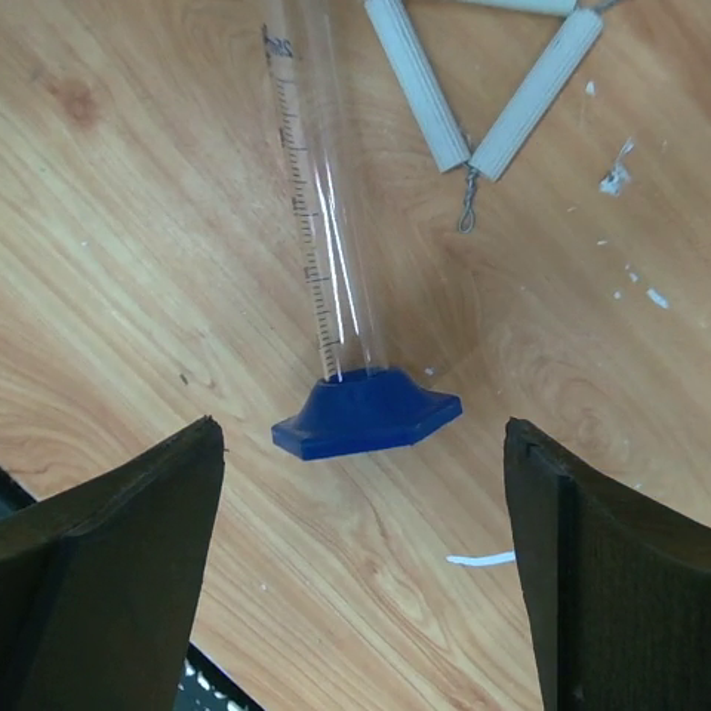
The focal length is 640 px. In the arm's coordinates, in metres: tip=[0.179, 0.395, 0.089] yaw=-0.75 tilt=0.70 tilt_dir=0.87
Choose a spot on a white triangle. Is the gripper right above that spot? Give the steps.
White triangle: pixel (508, 89)
Spot straight below the gripper: (370, 406)
Error right in the picture ≈ 0.041 m
Error up in the picture ≈ 0.093 m
Picture right, in the arm's axes = (cos(yaw), sin(yaw)) = (cos(-0.75), sin(-0.75)) = (0.732, -0.682)
Picture up, in the arm's axes = (-sin(yaw), cos(yaw)) = (0.682, 0.732)
Move = error right · picture right + error up · picture up = 0.041 · (0.732, -0.682) + 0.093 · (0.682, 0.732) = (0.093, 0.040) m
Goal = tip + move = (0.179, 0.395) + (0.093, 0.040) = (0.272, 0.435) m
Length of the move = √(0.093² + 0.040²) = 0.101 m
Lined up (within 0.02 m)? 0.101 ≥ 0.02, so no
